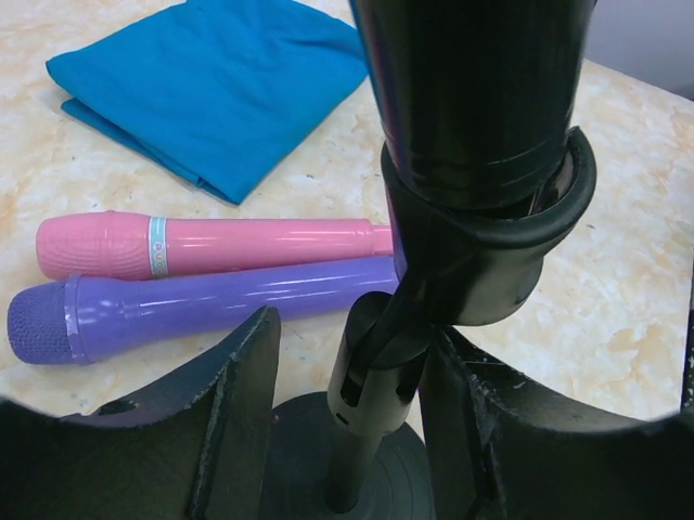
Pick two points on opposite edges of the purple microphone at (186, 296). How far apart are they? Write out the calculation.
Real size ~ 20.9 cm
Edges: (9, 334), (379, 256)
Apparent size = sqrt((379 - 9)**2 + (334 - 256)**2) = 378 px
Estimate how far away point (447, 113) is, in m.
0.071
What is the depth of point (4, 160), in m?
0.345
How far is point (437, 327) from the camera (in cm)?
12.2
